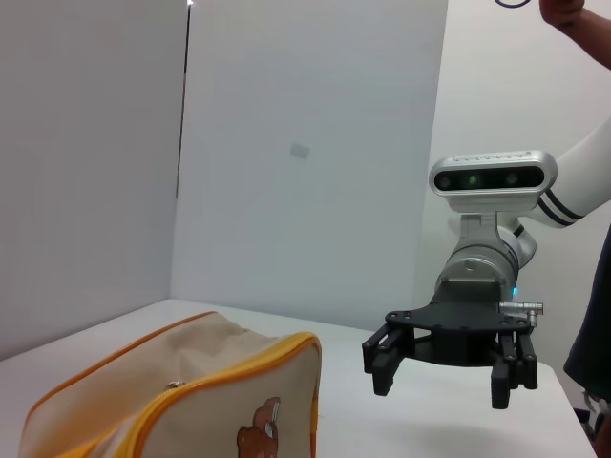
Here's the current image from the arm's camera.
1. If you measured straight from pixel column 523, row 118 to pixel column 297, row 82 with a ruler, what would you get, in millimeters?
About 917 millimeters, straight-line.
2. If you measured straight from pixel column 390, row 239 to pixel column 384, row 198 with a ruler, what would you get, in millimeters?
About 68 millimeters, straight-line.
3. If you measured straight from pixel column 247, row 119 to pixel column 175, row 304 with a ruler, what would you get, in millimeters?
About 340 millimeters, straight-line.
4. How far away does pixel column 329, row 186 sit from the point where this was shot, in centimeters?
Looks like 96.4 centimeters.
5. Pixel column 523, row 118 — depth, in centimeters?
Somewhere near 162.8 centimeters.
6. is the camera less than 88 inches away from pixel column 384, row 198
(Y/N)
Y.
